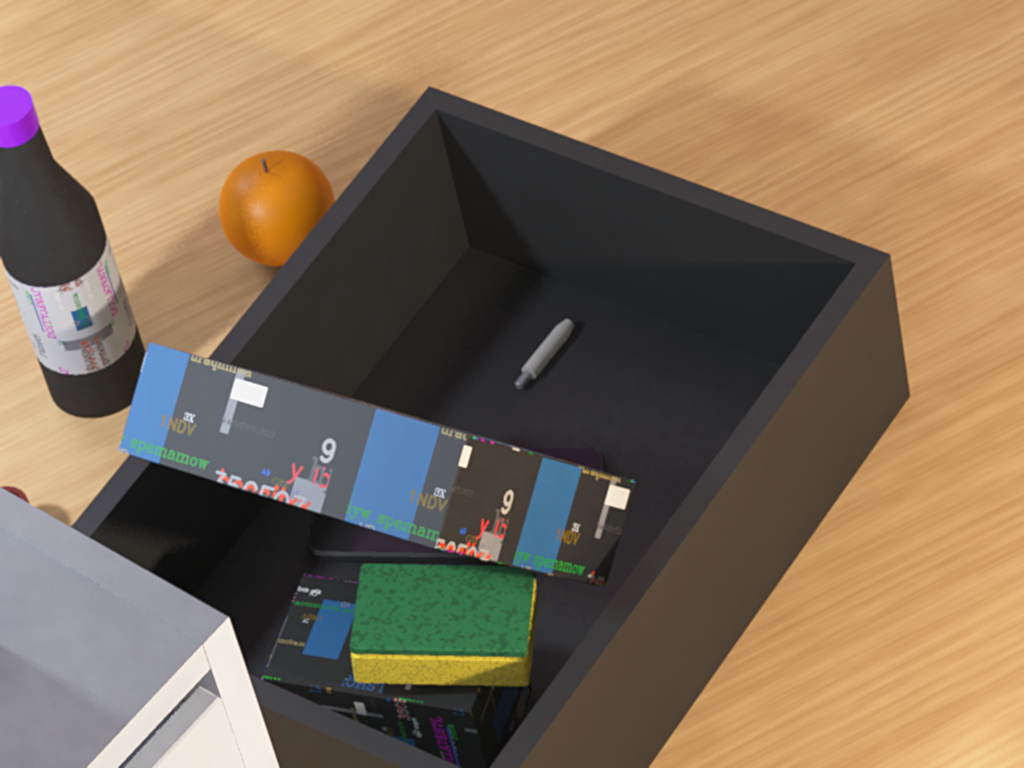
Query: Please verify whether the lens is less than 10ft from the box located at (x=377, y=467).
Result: yes
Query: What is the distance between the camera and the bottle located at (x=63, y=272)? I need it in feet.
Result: 8.4ft
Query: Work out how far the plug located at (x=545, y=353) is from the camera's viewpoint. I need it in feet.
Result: 8.6ft
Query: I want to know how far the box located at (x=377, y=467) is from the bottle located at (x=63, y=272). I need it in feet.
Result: 1.1ft
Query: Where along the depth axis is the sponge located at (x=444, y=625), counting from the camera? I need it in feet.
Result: 7.8ft
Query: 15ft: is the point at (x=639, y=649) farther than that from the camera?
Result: no
